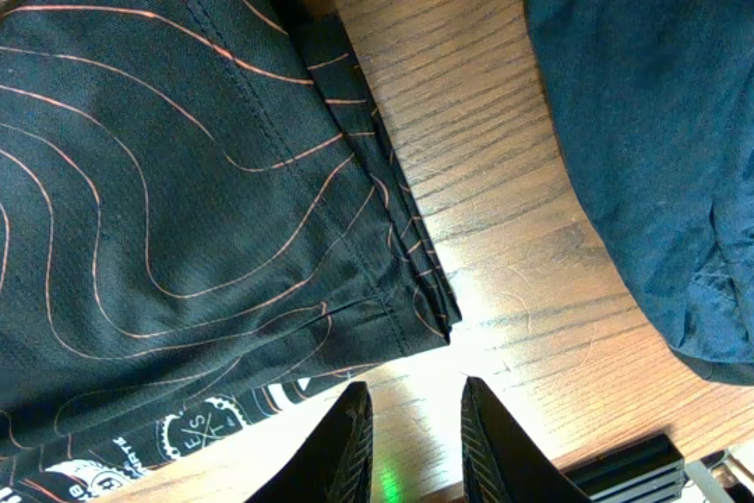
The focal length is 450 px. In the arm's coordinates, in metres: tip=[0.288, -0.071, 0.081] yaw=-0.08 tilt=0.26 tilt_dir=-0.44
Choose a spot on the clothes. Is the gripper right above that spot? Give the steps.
Clothes: at (152, 210)
Going straight down, the gripper lands at: (355, 222)
Gap right in the picture: about -0.069 m
Gap up in the picture: about 0.013 m
Picture right, in the arm's axes = (cos(yaw), sin(yaw)) = (cos(-0.08), sin(-0.08)) = (0.997, -0.080)
Picture up, in the arm's axes = (-sin(yaw), cos(yaw)) = (0.080, 0.997)
Move = gap right * picture right + gap up * picture up = -0.069 * (0.997, -0.080) + 0.013 * (0.080, 0.997) = (-0.068, 0.018) m
New position = tip + move = (0.288, -0.071) + (-0.068, 0.018) = (0.220, -0.053) m
Length of the move = sqrt((-0.068)^2 + 0.018^2) = 0.070 m
Lined up (within 0.02 m)? 0.070 >= 0.02, so no
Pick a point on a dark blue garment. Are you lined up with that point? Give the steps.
Dark blue garment: at (697, 182)
Going straight down, the gripper lands at: (355, 222)
Gap right in the picture: about 0.116 m
Gap up in the picture: about 0.020 m
Picture right, in the arm's axes = (cos(yaw), sin(yaw)) = (cos(-0.08), sin(-0.08)) = (0.997, -0.080)
Picture up, in the arm's axes = (-sin(yaw), cos(yaw)) = (0.080, 0.997)
Move = gap right * picture right + gap up * picture up = 0.116 * (0.997, -0.080) + 0.020 * (0.080, 0.997) = (0.117, 0.011) m
New position = tip + move = (0.288, -0.071) + (0.117, 0.011) = (0.405, -0.060) m
Length of the move = sqrt(0.117^2 + 0.011^2) = 0.118 m
Lined up (within 0.02 m)? 0.118 >= 0.02, so no
